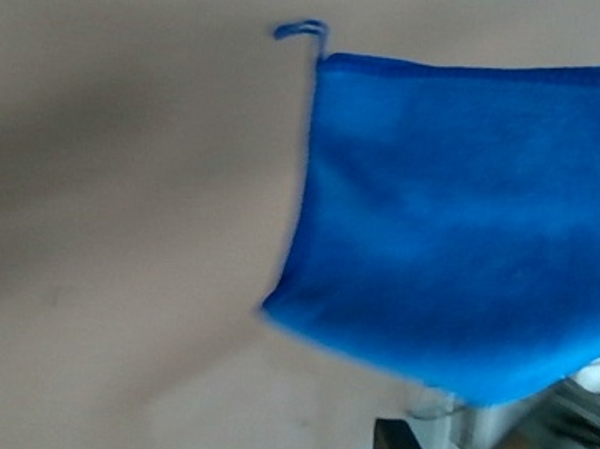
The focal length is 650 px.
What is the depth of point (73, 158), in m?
0.545
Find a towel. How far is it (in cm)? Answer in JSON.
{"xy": [501, 222], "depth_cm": 35.9}
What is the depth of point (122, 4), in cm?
52.6
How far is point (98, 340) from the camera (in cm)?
62.6
